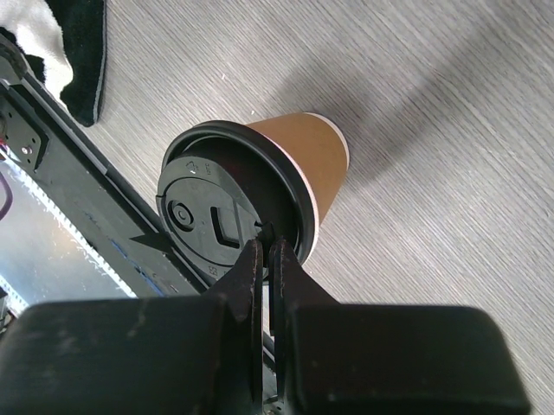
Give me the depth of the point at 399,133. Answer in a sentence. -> Looking through the camera, the point at 399,133 is about 0.216 meters away.
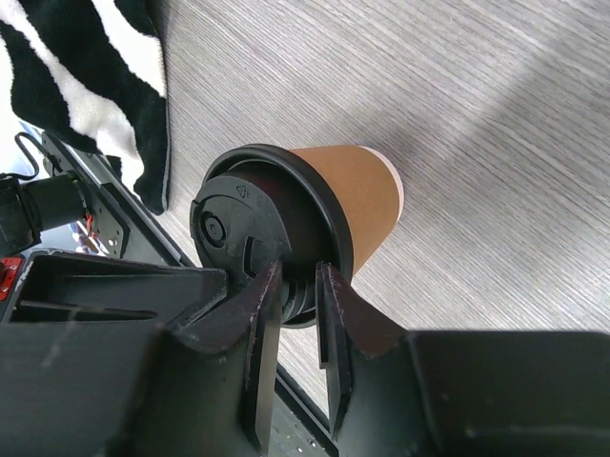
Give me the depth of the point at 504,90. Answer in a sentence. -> Looking through the camera, the point at 504,90 is about 0.174 meters away.
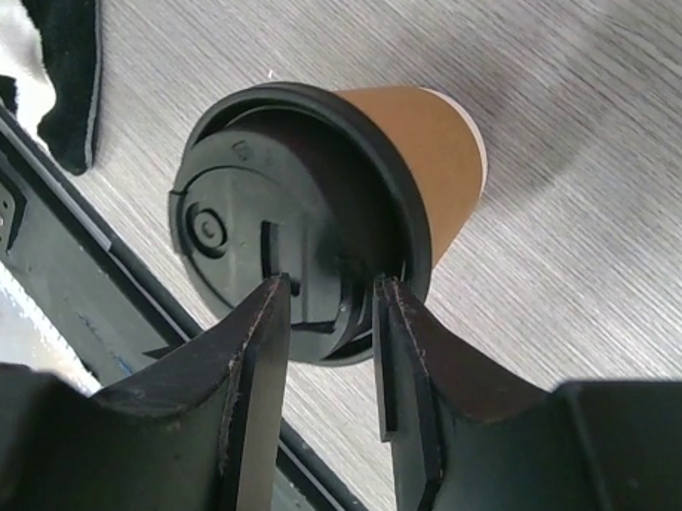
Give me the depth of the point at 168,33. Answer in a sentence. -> Looking through the camera, the point at 168,33 is about 0.293 meters away.
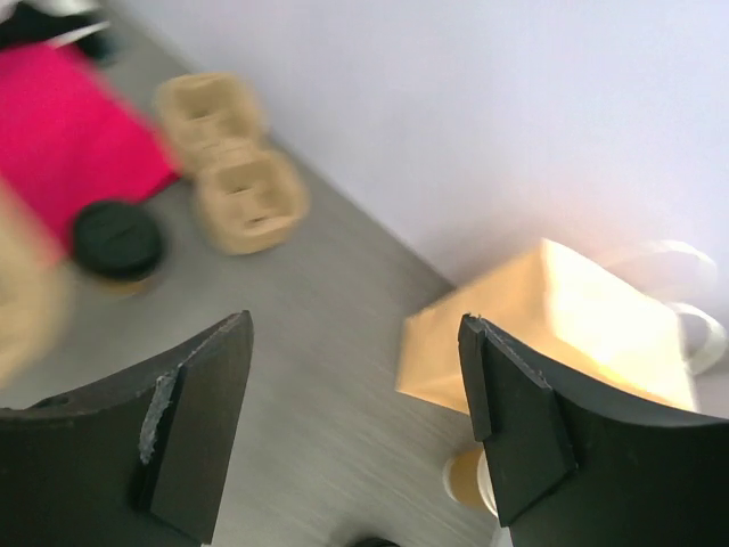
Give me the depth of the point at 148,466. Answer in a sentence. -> Looking through the camera, the point at 148,466 is about 0.080 meters away.
